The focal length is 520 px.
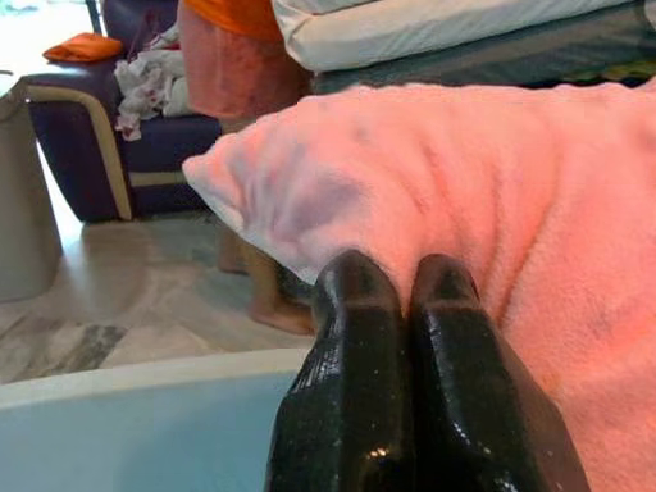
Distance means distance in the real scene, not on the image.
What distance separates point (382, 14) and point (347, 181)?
0.678m

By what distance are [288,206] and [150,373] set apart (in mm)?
269

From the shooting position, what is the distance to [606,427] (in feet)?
0.256

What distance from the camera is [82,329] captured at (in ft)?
4.418

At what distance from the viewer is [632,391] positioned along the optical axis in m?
0.080

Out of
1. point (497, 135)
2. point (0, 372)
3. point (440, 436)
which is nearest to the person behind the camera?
point (440, 436)

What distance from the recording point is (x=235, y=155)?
0.571 feet

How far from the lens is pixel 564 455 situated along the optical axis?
5.8cm

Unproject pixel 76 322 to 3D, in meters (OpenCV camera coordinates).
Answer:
(-0.643, 0.196, 1.375)

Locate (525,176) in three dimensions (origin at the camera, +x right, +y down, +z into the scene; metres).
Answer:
(0.045, -0.016, 0.115)

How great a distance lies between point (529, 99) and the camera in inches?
5.99

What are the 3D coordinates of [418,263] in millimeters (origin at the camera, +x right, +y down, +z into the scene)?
(17, 3, 96)

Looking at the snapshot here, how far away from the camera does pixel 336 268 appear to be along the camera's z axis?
0.089m

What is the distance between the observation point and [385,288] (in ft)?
0.270

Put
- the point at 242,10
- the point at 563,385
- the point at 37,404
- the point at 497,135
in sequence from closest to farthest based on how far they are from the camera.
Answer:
the point at 563,385, the point at 497,135, the point at 37,404, the point at 242,10

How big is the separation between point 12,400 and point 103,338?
104.3 centimetres

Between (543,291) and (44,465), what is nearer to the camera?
(543,291)

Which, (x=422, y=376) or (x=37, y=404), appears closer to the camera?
(x=422, y=376)

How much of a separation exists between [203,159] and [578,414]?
0.139 m

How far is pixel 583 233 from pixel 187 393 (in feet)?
1.020

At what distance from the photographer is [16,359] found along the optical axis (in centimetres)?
126.7

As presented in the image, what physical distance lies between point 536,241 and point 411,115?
5.0 cm

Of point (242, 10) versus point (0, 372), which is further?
point (0, 372)
